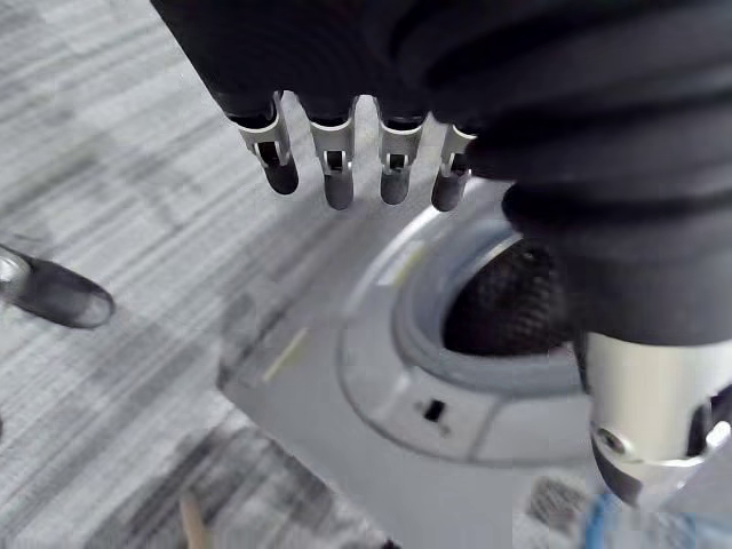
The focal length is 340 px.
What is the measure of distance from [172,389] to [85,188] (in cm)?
32.0

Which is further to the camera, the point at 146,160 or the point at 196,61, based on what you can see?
the point at 146,160

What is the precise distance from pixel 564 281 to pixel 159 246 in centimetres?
60.5

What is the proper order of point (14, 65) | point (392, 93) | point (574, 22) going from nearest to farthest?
point (574, 22) → point (392, 93) → point (14, 65)

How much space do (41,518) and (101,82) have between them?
23.96 inches

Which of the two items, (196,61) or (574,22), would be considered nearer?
(574,22)

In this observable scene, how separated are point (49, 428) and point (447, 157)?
604 millimetres

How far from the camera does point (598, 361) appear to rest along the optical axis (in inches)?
2.67

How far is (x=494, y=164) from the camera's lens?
0.06 meters

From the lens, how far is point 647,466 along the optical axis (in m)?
0.07

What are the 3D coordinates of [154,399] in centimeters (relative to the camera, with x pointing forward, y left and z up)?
(52.0, 33.2, -17.8)

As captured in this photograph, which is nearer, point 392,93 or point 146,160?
point 392,93

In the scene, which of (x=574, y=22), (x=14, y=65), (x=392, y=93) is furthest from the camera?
(x=14, y=65)

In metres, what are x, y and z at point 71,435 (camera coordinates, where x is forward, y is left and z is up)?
(0.461, 0.410, -0.208)

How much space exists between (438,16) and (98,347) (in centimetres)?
60.8

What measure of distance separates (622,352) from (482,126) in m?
0.05

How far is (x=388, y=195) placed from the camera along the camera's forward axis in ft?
0.65

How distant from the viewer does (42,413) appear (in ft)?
1.47

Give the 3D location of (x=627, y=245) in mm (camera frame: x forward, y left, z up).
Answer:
(49, -36, 5)

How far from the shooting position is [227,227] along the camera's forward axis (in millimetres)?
596

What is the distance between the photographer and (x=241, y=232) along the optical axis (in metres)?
0.61

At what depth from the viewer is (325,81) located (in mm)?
80

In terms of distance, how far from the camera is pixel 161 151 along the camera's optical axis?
546 mm
